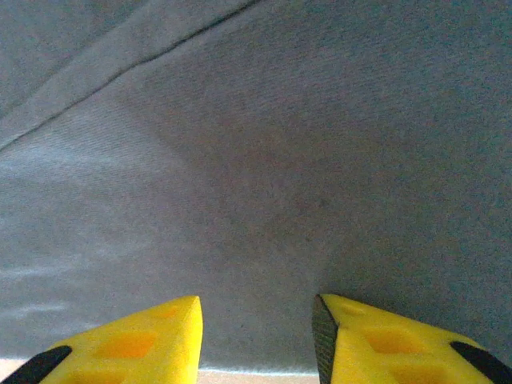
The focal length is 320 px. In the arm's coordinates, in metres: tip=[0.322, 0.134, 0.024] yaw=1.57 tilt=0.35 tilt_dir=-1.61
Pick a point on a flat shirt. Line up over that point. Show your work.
Flat shirt: pixel (280, 160)
Spot straight below the gripper: (270, 283)
Gap right in the image ~ 0.003 m
Gap up in the image ~ 0.044 m
Image right, in the arm's axes = (cos(yaw), sin(yaw)) = (cos(1.57), sin(1.57)) = (0.001, 1.000)
Image up, in the arm's axes = (-sin(yaw), cos(yaw)) = (-1.000, 0.001)
Move = gap right * image right + gap up * image up = 0.003 * (0.001, 1.000) + 0.044 * (-1.000, 0.001) = (-0.044, 0.003) m
Goal = tip + move = (0.322, 0.134) + (-0.044, 0.003) = (0.278, 0.137) m
Length of the move = sqrt((-0.044)**2 + 0.003**2) = 0.044 m
Lined up to begin with (within 0.02 m)? 0.044 >= 0.02, so no
